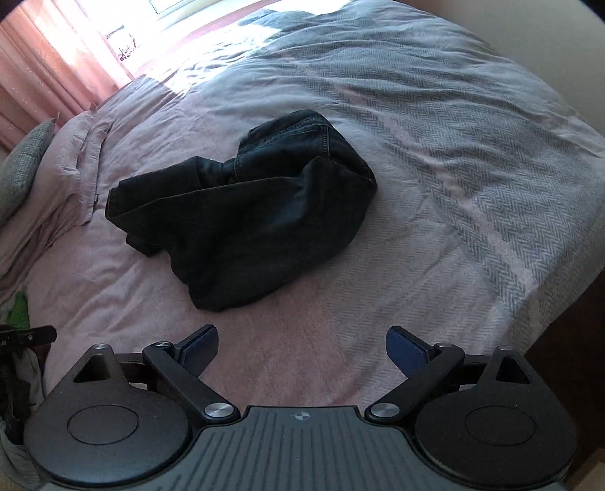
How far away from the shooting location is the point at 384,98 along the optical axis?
51.0 centimetres

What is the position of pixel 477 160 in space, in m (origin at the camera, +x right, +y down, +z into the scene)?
(0.315, -0.170, 0.391)

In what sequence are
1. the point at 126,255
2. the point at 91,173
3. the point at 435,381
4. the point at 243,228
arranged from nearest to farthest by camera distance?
the point at 435,381
the point at 243,228
the point at 126,255
the point at 91,173

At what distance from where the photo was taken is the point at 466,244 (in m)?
0.365

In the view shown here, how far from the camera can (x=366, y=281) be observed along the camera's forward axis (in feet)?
1.273

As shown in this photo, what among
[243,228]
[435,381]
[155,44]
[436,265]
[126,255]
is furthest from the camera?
[155,44]

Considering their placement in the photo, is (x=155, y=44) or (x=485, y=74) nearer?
(x=485, y=74)

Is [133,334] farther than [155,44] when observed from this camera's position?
No

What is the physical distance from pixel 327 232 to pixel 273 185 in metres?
0.118

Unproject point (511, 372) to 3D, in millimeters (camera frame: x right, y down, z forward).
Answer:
(71, 37, 66)

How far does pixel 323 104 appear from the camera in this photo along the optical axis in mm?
556

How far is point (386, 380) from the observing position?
0.330 m

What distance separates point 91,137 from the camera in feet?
2.448

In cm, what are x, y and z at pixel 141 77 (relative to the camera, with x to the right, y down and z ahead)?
(-73.1, -85.8, 97.8)

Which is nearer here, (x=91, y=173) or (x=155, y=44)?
(x=91, y=173)

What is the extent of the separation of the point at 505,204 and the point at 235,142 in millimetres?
558

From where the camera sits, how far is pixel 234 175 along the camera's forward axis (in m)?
0.472

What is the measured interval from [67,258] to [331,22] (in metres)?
1.149

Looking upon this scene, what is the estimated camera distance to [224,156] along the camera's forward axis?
58.0cm

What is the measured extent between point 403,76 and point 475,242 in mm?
417

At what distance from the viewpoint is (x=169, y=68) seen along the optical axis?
35.71 inches

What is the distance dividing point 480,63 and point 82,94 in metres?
1.948

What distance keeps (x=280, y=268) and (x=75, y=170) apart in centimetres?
73.5
